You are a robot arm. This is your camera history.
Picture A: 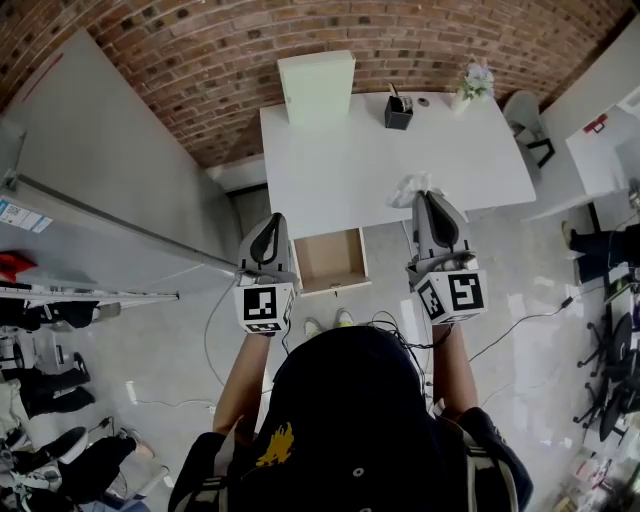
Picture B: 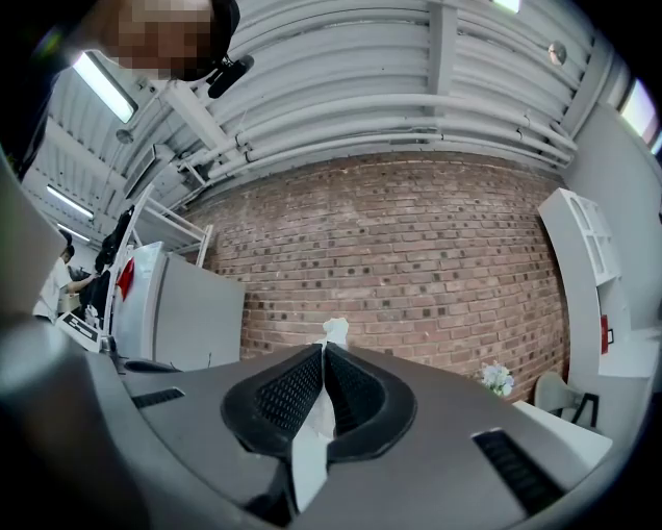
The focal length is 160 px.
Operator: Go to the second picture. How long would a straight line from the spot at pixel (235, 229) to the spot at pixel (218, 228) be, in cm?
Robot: 25.1 cm
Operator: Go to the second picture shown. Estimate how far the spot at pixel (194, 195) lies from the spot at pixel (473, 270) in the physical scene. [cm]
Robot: That's roughly 246.3 cm.
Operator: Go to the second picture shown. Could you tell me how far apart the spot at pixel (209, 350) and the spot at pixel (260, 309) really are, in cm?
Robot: Straight line: 36.5 cm.
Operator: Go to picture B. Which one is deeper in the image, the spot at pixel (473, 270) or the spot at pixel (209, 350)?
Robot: The farther one is the spot at pixel (473, 270).
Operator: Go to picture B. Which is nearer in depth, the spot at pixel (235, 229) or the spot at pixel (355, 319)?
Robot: Pretty sure it's the spot at pixel (355, 319).
